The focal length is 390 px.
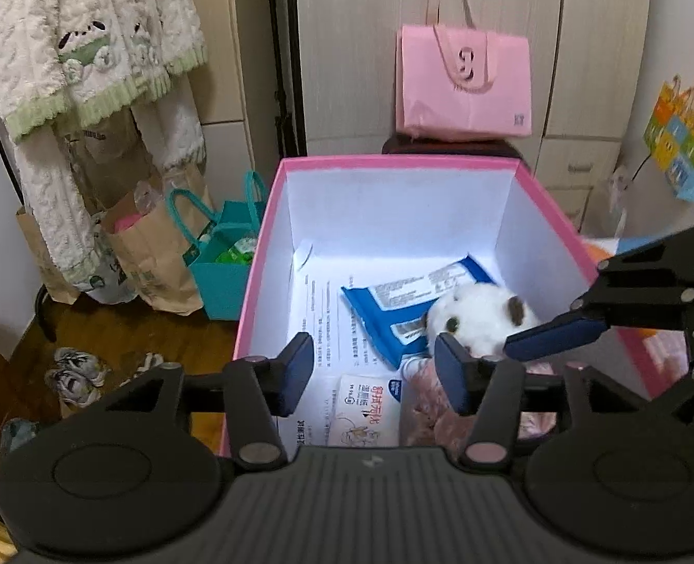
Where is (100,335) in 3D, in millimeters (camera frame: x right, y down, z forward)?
(-851, 202, 1131)

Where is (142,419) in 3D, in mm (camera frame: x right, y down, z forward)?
(-42, 29, 67)

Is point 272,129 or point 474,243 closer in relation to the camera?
point 474,243

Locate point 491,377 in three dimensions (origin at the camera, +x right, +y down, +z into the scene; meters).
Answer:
(0.042, 0.029, 0.105)

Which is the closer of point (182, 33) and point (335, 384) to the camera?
point (335, 384)

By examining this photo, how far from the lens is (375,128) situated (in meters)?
0.96

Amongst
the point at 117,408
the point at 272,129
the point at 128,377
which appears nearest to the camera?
the point at 117,408

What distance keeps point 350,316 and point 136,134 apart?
1.03 metres

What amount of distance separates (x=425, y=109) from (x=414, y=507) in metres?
0.86

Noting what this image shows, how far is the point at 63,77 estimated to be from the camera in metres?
0.45

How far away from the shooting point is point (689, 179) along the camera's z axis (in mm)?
631

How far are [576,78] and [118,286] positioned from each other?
1.46m

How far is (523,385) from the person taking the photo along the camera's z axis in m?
0.09

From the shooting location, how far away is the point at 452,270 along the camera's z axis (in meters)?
0.34

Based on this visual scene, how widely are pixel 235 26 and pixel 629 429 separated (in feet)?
3.62

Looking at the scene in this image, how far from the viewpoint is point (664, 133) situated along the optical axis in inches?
27.60

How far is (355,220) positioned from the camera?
0.34m

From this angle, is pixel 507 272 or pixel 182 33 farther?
pixel 182 33

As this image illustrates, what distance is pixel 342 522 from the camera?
1.78 inches

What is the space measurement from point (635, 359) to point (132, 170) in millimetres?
1281

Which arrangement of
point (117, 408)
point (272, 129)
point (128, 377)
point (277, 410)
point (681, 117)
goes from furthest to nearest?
point (272, 129), point (128, 377), point (681, 117), point (277, 410), point (117, 408)

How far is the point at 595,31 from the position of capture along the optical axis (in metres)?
0.74
